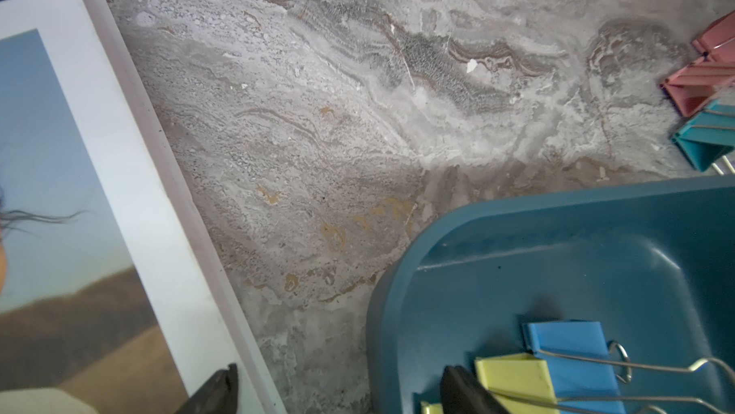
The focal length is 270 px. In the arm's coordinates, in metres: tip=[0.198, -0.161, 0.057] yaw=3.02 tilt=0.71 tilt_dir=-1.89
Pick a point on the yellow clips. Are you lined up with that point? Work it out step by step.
Yellow clips: pixel (517, 386)
Going straight down, the gripper lands at: (327, 342)
Gap right in the image ≈ 0.091 m
Gap up in the image ≈ -0.018 m
Image right, in the arm's axes = (cos(yaw), sin(yaw)) = (cos(3.02), sin(3.02)) = (-0.993, 0.121)
Image up, in the arm's axes = (-sin(yaw), cos(yaw)) = (-0.121, -0.993)
Move = gap right × image right + gap up × image up = 0.091 × (-0.993, 0.121) + (-0.018) × (-0.121, -0.993) = (-0.088, 0.029) m
Goal = tip + move = (0.198, -0.161) + (-0.088, 0.029) = (0.110, -0.132) m
Length of the move = √((-0.088)² + 0.029²) = 0.093 m
Lined up (within 0.02 m)? 0.093 ≥ 0.02, so no
